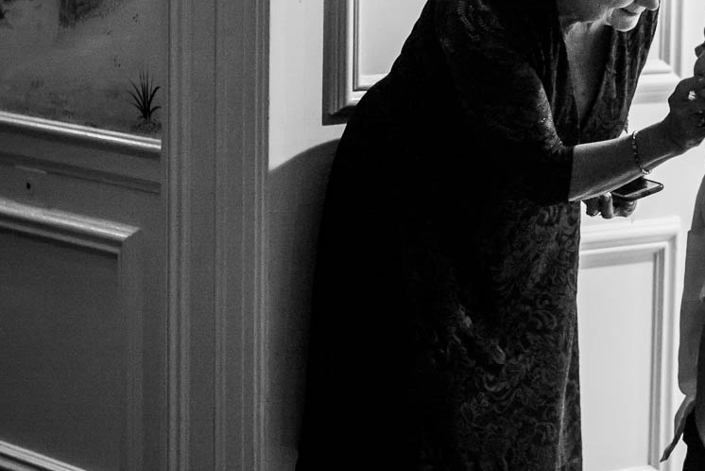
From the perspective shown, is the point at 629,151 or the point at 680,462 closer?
the point at 629,151

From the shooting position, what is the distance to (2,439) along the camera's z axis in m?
3.77

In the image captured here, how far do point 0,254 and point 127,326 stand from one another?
465 mm

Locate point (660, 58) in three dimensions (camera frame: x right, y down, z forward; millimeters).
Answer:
(621, -358, 3579)

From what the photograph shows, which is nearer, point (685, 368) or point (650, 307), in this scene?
point (685, 368)

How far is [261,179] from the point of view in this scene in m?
3.05

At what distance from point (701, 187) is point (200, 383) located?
1064 mm

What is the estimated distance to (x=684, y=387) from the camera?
105 inches

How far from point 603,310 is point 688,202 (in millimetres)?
315

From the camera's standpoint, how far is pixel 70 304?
11.7 ft

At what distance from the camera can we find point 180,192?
10.5 ft

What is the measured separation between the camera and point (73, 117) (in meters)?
3.50

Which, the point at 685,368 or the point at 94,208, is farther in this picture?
the point at 94,208

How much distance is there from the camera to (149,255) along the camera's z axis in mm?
3343

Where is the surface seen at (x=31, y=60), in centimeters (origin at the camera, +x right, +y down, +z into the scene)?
(-64, -35, 359)

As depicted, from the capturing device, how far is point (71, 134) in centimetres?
346

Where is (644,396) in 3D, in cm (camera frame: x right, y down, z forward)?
(60, 33, 361)

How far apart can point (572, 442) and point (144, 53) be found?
1061mm

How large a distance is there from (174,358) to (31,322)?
514 millimetres

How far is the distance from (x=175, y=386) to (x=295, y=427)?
0.27 m

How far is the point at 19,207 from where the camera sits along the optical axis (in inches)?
144
